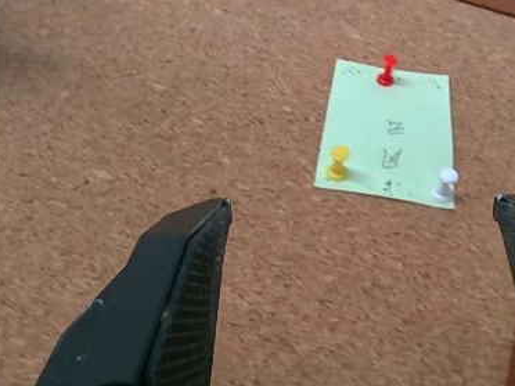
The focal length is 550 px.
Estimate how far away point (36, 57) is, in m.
0.225
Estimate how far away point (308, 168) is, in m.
0.200
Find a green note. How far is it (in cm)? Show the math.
Pixel: (386, 129)
Edges: (325, 120), (453, 142)
Size in pixels = sqrt((453 - 325)**2 + (142 - 120)**2) = 130 px
Physical size ~ 5.2 cm
Depth = focal length * physical size / size in pixels = 550 * 5.2 / 130 = 22.0 cm
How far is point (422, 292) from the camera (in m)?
0.169
